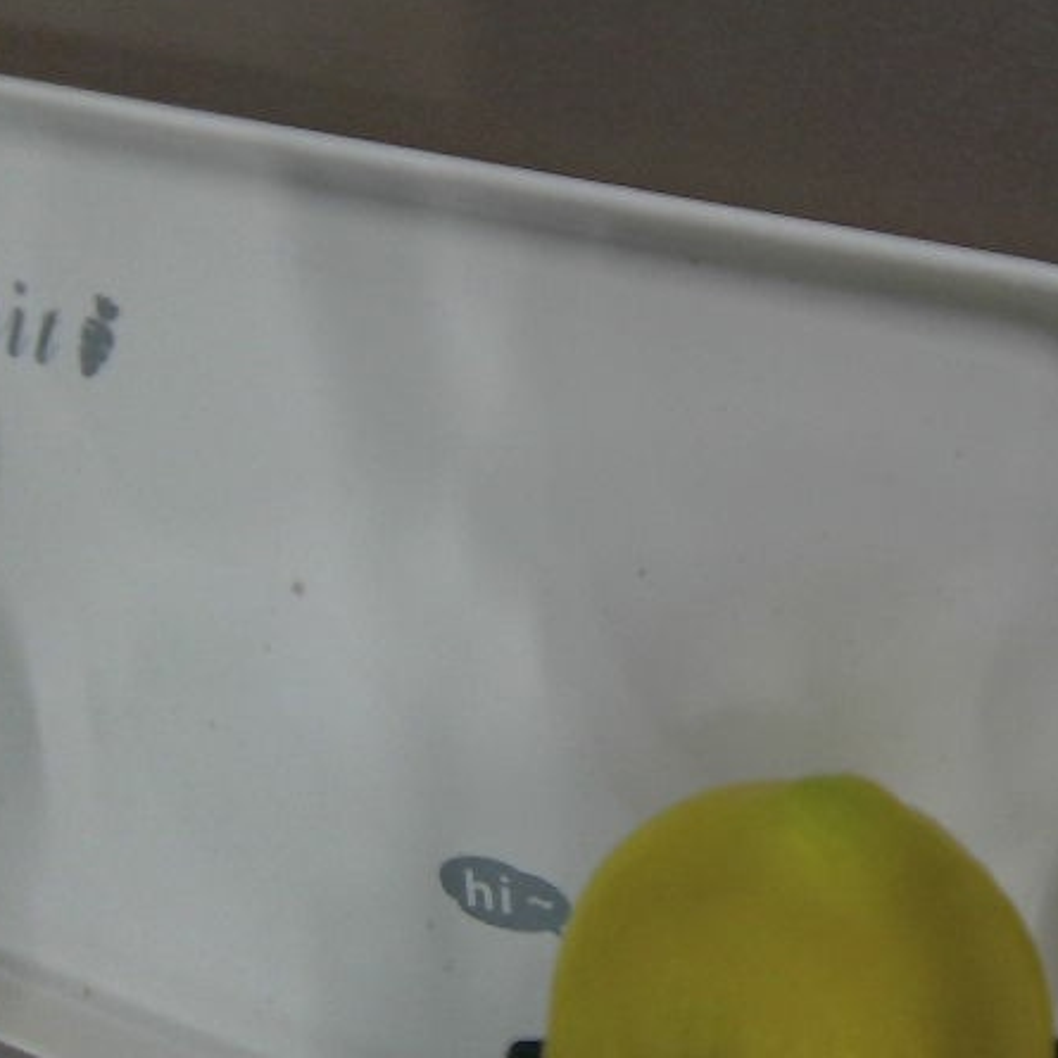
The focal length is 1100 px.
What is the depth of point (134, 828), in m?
0.243
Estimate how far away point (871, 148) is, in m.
0.159
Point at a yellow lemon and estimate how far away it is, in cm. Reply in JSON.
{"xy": [797, 928], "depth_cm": 12.3}
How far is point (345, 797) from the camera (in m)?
0.223
